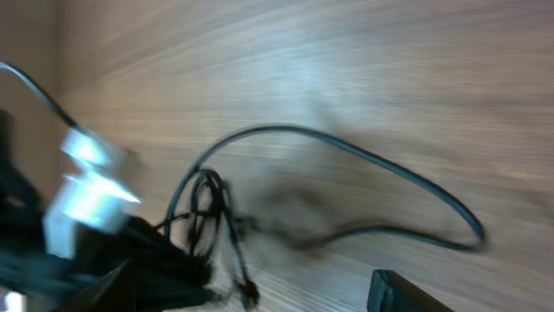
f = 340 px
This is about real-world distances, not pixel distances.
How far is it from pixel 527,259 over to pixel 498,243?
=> Approx. 1.7 cm.
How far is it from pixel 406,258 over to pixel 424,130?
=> Approx. 10.0 cm.
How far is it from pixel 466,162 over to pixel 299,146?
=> Approx. 14.3 cm.
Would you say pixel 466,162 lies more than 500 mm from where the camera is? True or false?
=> False.
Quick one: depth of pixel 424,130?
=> Approx. 25.5 cm.
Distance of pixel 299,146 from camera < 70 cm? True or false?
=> True.
